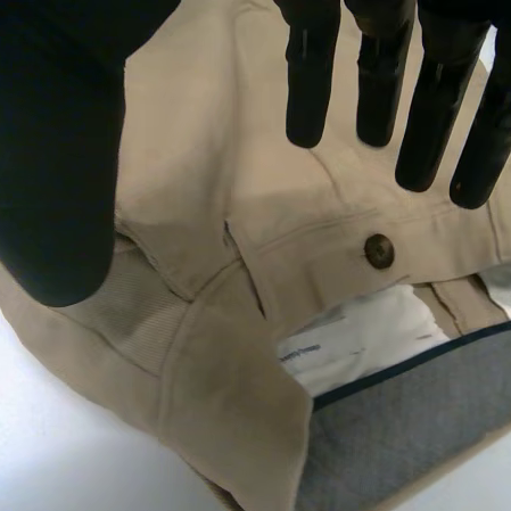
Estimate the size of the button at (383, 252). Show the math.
True span: about 1.7 cm
Edges: (364, 252), (394, 252)
Apparent span = 394 - 364 = 30 px
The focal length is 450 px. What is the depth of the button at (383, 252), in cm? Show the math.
Depth = focal length * true span / apparent span = 450 * 1.7 / 30 = 25.5 cm
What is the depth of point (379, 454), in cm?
18.1
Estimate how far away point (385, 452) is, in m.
0.182
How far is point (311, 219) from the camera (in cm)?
23.9
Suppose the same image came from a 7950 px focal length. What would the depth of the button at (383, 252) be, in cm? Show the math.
Depth = focal length * true span / apparent span = 7950 * 1.7 / 30 = 450.5 cm
